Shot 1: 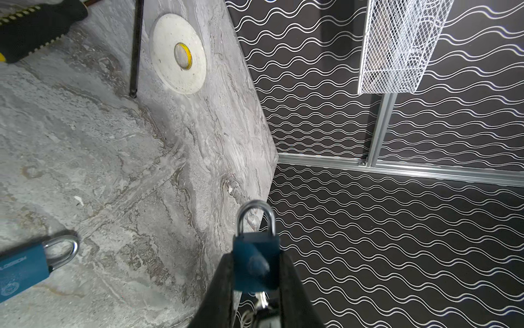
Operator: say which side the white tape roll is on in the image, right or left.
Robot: Left
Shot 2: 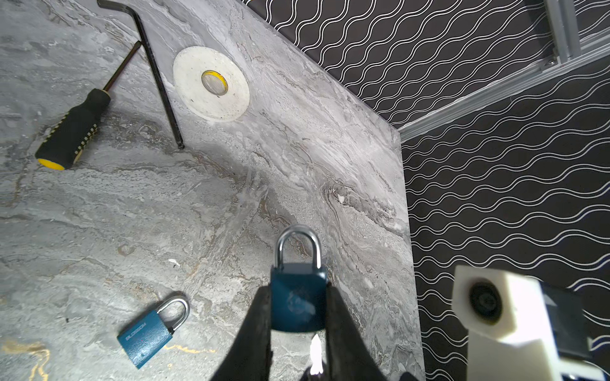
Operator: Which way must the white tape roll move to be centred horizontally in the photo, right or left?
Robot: Right
